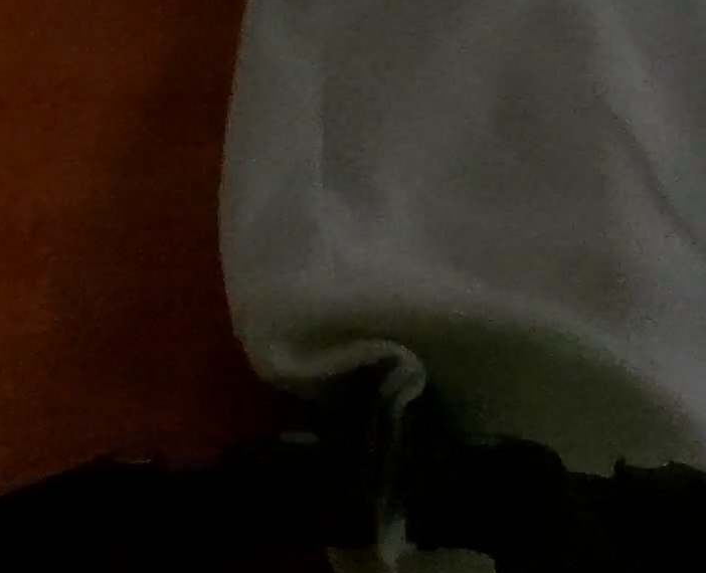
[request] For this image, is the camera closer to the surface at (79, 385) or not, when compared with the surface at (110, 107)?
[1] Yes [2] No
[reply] 1
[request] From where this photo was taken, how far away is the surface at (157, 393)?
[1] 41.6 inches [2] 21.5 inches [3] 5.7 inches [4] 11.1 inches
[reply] 3
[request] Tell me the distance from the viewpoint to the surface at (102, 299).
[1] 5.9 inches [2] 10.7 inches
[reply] 1
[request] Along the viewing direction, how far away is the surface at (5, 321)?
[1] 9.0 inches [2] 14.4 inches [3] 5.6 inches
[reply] 3
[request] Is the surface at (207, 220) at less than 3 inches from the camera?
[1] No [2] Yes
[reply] 1
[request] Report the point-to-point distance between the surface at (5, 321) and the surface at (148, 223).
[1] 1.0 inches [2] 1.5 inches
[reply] 2
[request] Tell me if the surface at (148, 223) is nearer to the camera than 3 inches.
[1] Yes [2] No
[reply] 2
